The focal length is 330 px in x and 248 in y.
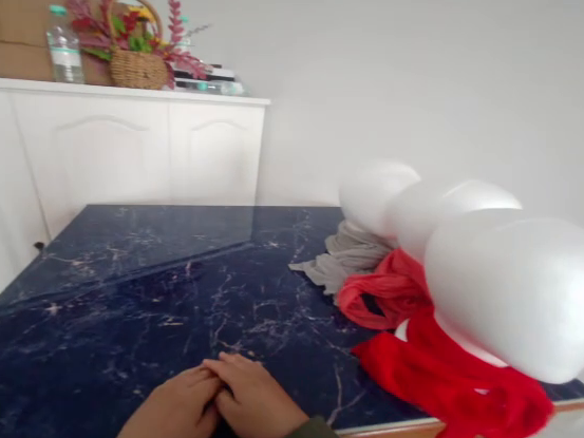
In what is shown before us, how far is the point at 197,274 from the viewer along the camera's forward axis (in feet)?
2.048

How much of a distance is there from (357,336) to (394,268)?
178 mm

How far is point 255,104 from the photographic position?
1185mm

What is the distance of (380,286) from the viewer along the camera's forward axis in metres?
0.578

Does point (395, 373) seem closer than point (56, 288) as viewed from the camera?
Yes

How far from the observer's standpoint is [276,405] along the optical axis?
0.329 m

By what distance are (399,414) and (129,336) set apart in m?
0.360

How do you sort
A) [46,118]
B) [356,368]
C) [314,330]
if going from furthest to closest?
1. [46,118]
2. [314,330]
3. [356,368]

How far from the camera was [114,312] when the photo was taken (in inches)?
19.18

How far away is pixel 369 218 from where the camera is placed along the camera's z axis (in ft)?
2.202

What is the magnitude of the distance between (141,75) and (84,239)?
1.922ft

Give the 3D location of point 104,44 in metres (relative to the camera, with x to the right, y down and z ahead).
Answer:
(-0.490, -0.606, 0.813)

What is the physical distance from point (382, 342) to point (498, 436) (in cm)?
16.8

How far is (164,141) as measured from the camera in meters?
1.013

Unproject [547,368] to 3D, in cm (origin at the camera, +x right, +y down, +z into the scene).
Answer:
(24.2, 19.0, 34.8)

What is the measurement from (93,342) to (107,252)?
0.963ft

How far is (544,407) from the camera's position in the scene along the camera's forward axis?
408mm

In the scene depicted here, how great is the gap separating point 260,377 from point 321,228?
0.614 m

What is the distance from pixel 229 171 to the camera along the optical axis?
1.286m

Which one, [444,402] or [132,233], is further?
[132,233]

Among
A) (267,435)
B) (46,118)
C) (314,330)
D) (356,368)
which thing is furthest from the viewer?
(46,118)

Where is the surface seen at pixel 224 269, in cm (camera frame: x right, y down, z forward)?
(-13.9, 13.3, 65.3)
